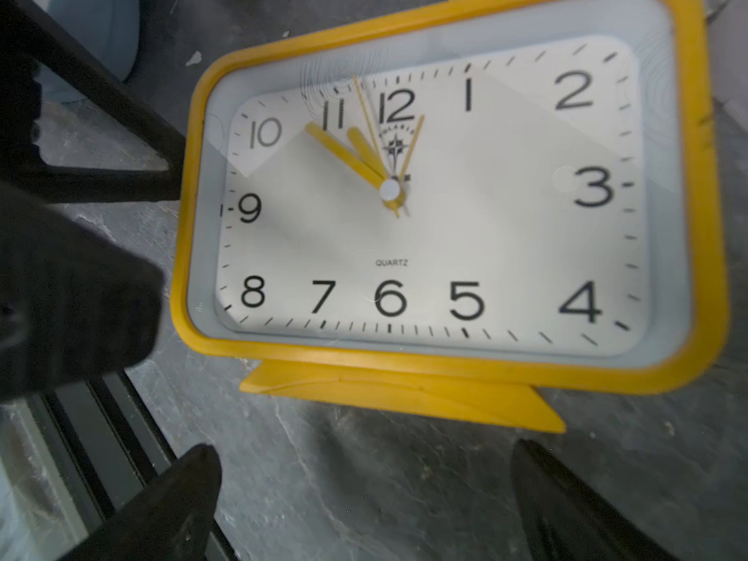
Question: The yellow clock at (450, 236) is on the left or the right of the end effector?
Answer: right

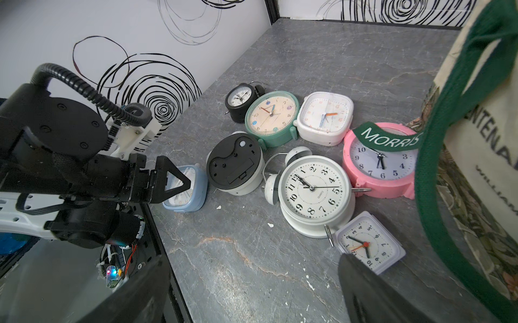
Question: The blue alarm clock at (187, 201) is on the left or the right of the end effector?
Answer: left

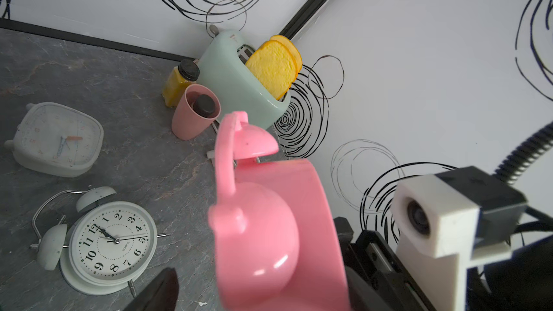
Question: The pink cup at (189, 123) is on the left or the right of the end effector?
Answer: left

